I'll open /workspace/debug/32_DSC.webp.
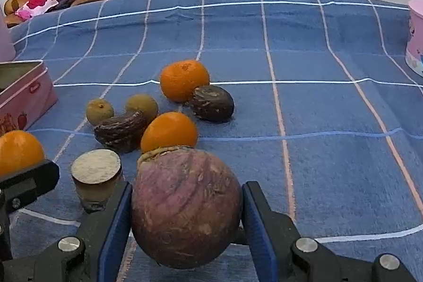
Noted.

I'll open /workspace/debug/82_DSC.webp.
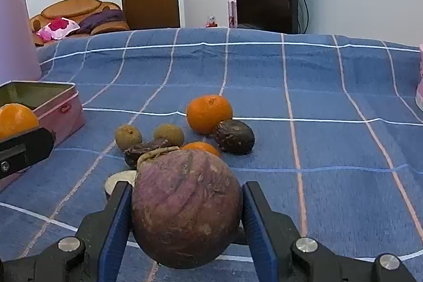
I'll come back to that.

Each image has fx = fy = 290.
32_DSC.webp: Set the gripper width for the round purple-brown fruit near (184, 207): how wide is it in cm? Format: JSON {"answer_cm": 4.0}
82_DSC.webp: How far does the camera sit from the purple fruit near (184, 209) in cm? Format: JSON {"answer_cm": 9.3}
